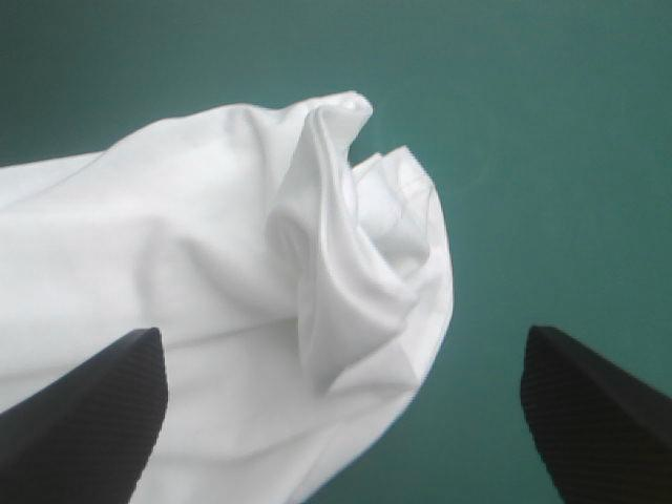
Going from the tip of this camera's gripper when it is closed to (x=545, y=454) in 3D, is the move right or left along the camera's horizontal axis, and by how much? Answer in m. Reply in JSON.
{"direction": "right", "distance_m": 0.043}

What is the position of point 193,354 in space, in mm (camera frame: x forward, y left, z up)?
(217, 59, -53)

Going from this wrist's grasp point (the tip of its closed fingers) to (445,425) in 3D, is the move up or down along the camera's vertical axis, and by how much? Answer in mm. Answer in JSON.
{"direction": "down", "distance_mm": 56}

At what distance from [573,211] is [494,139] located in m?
0.05

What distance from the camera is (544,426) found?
0.365 ft

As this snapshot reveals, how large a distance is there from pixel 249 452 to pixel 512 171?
17.8cm

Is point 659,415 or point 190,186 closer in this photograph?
point 659,415

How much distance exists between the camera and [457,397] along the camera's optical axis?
0.23 meters

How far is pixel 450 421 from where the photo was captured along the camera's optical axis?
0.761 feet

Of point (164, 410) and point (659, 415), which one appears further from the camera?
point (164, 410)

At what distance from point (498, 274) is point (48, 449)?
0.21 m

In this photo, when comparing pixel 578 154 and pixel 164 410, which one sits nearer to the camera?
pixel 164 410

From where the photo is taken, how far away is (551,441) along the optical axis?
10.8 centimetres

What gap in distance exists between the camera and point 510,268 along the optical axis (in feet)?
0.82

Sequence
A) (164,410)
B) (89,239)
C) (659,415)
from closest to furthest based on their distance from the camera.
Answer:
(659,415) < (164,410) < (89,239)

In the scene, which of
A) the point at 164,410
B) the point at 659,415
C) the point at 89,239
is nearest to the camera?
the point at 659,415

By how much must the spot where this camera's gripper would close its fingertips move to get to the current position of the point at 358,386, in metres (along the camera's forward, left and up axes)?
(0.101, -0.009, -0.036)

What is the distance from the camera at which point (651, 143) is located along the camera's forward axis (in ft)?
0.91

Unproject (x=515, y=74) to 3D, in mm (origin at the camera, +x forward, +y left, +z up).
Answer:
(270, -93, 79)

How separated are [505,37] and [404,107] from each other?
0.231ft

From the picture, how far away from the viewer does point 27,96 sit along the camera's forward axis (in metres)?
0.22

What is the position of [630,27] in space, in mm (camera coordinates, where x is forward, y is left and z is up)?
(289, -163, 110)

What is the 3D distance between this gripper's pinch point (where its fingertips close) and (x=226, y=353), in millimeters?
111

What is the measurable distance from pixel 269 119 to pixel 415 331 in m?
0.12

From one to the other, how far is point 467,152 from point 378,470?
0.15 metres

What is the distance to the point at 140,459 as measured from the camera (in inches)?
4.29

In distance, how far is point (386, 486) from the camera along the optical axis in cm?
22.3
